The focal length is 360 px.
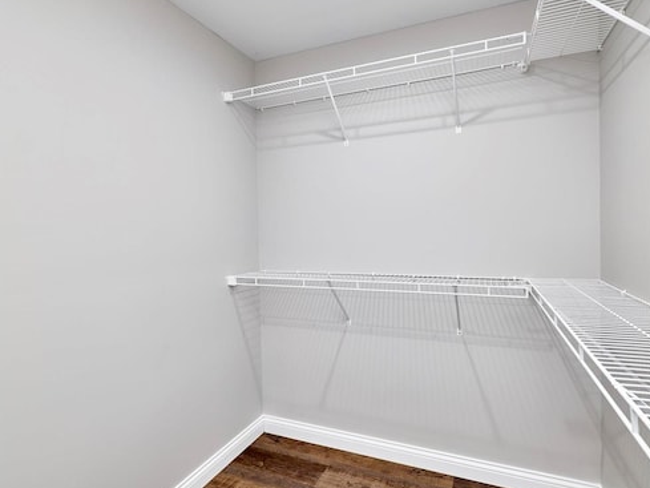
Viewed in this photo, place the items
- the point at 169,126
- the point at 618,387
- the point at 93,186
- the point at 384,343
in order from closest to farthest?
the point at 618,387, the point at 93,186, the point at 169,126, the point at 384,343

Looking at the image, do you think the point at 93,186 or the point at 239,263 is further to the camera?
the point at 239,263

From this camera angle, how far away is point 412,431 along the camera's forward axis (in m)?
2.01

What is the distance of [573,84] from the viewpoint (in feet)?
5.31

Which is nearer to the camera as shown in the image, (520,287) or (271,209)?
(520,287)

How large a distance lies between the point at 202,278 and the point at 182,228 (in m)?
0.29

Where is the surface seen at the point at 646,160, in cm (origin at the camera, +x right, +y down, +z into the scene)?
(106, -28, 114)

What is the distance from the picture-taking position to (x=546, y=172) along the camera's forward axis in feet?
5.52

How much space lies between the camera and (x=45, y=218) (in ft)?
4.17

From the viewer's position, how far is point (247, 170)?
2275mm

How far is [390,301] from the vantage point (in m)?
2.04

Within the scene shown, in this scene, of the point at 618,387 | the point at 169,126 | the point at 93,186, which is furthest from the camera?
the point at 169,126

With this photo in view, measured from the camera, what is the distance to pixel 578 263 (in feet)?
5.40

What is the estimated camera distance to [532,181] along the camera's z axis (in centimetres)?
171

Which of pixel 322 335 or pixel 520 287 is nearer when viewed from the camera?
pixel 520 287

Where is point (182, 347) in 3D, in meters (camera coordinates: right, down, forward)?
(-0.69, 0.50, 1.80)

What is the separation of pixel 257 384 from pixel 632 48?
8.13ft

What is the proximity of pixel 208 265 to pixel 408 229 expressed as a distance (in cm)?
110

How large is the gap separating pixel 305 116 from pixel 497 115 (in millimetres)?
1085

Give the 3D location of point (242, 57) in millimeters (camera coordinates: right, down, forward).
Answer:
(-501, -1142, 2220)

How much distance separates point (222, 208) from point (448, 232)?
4.11 feet

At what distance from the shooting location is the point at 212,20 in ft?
6.19

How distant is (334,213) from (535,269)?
1102mm
